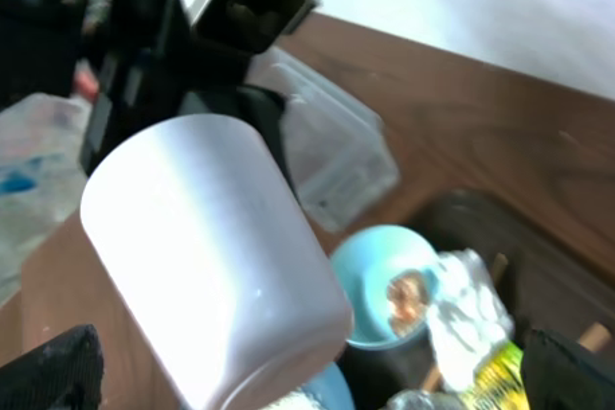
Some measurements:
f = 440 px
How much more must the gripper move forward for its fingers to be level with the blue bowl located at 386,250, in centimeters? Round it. 32 cm
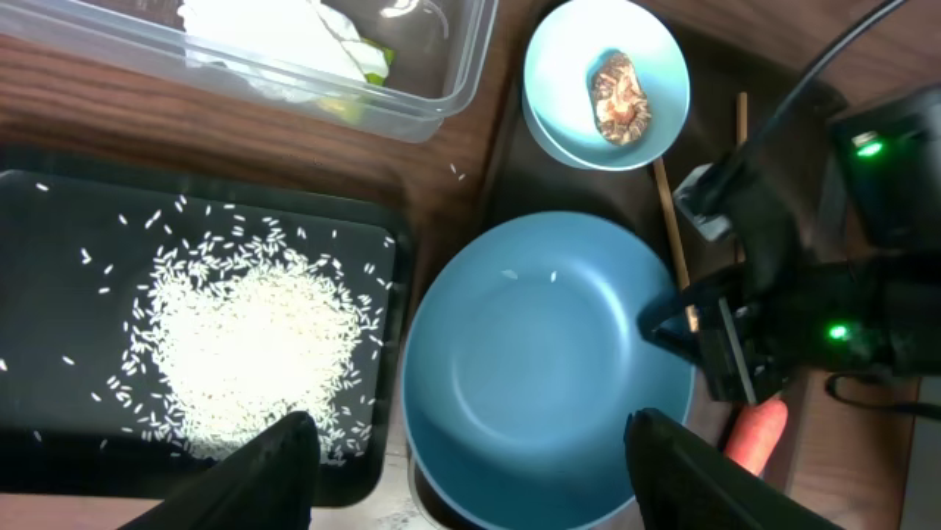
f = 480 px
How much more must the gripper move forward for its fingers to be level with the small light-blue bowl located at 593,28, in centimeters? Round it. 33 cm
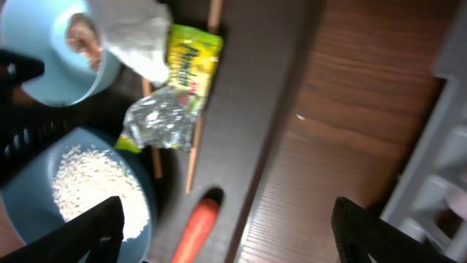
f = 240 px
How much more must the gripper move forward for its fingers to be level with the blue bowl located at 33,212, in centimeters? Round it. 16 cm
